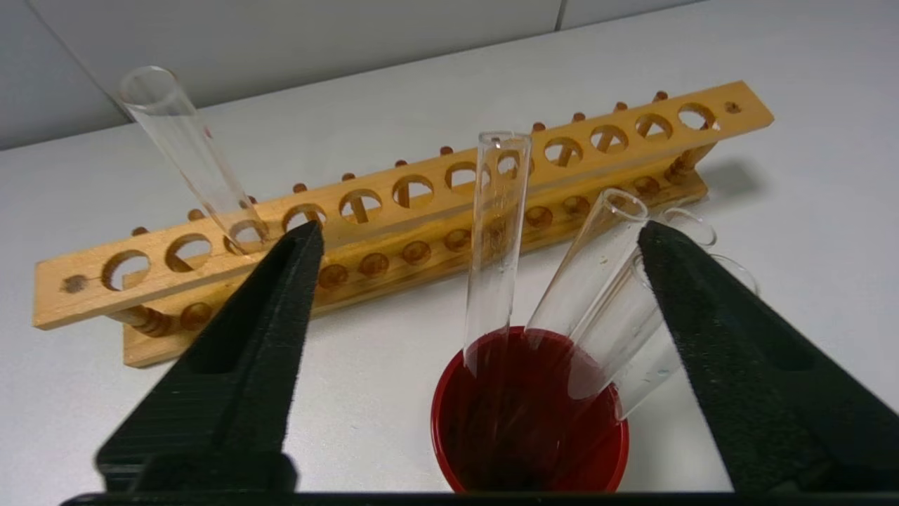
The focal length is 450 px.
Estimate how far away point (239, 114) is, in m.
0.388
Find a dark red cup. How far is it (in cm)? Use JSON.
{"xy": [550, 448], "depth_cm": 21.4}
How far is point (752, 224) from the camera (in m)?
0.337
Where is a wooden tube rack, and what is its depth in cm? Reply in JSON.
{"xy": [373, 227], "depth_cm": 23.4}
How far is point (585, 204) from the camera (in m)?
0.328
